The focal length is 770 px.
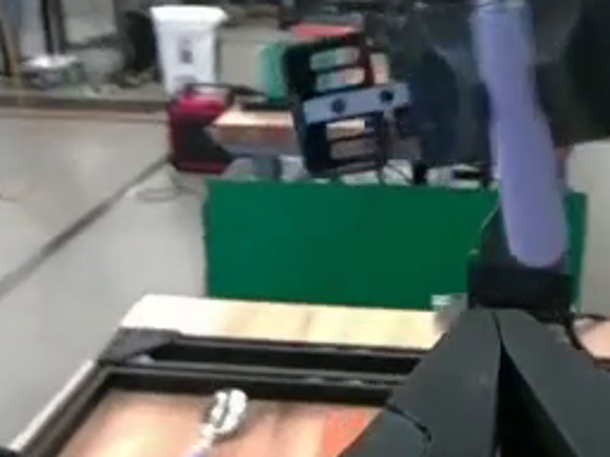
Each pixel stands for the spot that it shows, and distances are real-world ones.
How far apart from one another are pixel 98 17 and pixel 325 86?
561.2cm

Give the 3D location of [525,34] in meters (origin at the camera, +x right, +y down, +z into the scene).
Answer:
(0.062, -0.055, 0.210)

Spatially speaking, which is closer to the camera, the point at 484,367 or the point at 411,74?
the point at 484,367

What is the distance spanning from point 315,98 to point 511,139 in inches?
4.62

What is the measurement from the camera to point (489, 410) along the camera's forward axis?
2.86 inches

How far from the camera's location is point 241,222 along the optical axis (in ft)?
5.83

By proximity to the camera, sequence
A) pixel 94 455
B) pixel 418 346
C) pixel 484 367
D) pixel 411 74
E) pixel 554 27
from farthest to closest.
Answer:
pixel 418 346 → pixel 94 455 → pixel 411 74 → pixel 554 27 → pixel 484 367

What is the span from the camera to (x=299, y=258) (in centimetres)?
172.9

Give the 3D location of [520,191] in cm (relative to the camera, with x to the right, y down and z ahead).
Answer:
(6.6, -1.1, 22.7)

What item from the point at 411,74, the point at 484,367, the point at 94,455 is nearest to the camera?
the point at 484,367

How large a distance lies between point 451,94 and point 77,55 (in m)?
5.73

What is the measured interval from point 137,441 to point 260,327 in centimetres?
19.0

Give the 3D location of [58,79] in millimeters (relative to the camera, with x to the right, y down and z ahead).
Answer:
(-1672, -1036, 5641)

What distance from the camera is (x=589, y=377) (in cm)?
7.8

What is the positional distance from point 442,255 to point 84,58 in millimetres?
4606

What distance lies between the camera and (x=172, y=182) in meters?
4.15

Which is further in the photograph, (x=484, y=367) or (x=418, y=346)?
(x=418, y=346)

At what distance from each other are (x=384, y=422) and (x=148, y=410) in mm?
666

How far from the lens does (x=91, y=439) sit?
26.39 inches

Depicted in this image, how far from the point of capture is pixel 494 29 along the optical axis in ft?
0.69

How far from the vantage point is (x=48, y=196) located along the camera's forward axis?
399.4 centimetres

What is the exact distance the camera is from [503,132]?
223 millimetres
